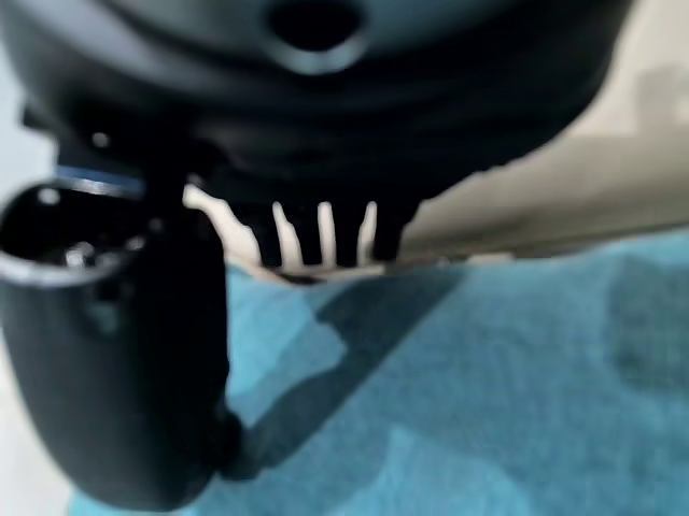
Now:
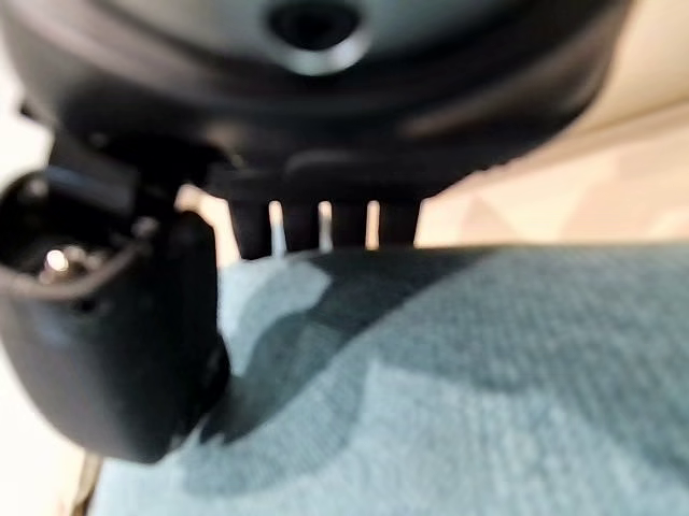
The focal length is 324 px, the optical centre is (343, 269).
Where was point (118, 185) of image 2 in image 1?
moved
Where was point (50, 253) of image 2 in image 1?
moved
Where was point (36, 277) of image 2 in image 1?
moved
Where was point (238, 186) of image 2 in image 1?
on the gripper
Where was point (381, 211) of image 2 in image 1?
on the gripper
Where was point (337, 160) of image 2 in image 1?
on the gripper
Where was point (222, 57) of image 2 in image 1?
on the gripper
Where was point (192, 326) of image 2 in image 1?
on the gripper
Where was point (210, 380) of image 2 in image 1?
on the gripper
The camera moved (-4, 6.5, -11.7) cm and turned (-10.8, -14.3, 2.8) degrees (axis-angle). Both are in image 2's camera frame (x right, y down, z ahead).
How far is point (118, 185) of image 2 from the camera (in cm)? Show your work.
Same point in image 1: it moved, so can't triangulate
Estimated depth ~ 5.9 cm
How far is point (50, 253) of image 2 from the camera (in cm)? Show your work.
Same point in image 1: it moved, so can't triangulate
Estimated depth ~ 5.9 cm
